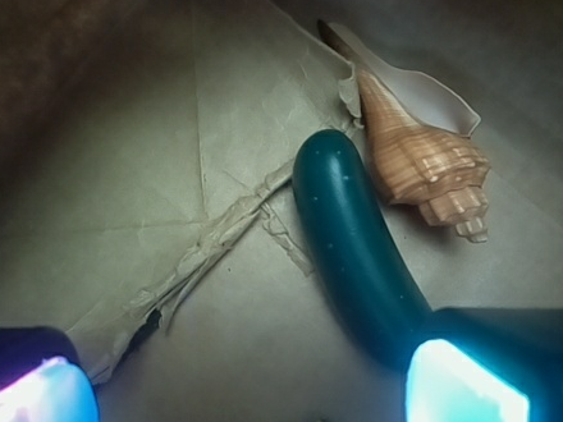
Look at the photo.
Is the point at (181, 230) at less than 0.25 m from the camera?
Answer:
yes
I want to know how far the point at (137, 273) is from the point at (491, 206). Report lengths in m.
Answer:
0.117
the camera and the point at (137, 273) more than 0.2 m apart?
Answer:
no
